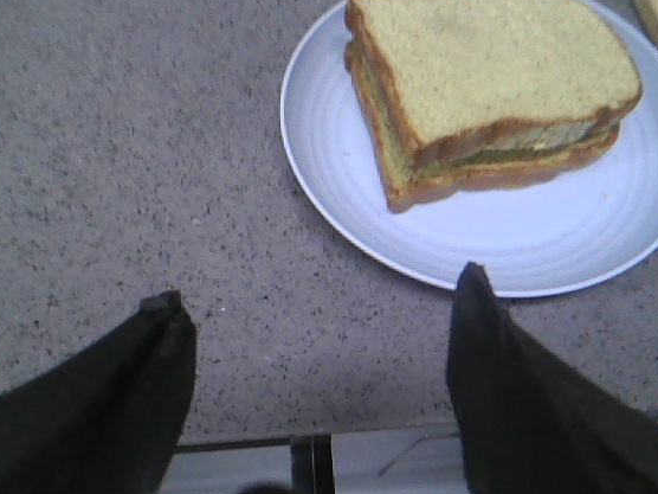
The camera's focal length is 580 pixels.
Operator: Along the viewing direction, how far away is point [219, 76] (cm)?
Robot: It's roughly 36.3 centimeters from the lens.
Operator: Along the viewing direction, how far away is point [37, 130] (cm)?
Robot: Roughly 34.6 centimeters from the viewpoint.
Operator: Does point [174, 255] fall at a range of less than 20 centimeters from the camera? (Y/N)
Robot: N
Operator: i need the depth for point [105, 488]
Measure in cm.
Robot: Roughly 8.1 centimeters from the viewpoint.
Operator: Let me check the distance from point [219, 76] to point [174, 255]. Measure in cm.
Robot: Roughly 12.5 centimeters.
Operator: Okay, point [10, 493] versus point [397, 408]: which one's closer to the camera?
Robot: Point [10, 493] is nearer.
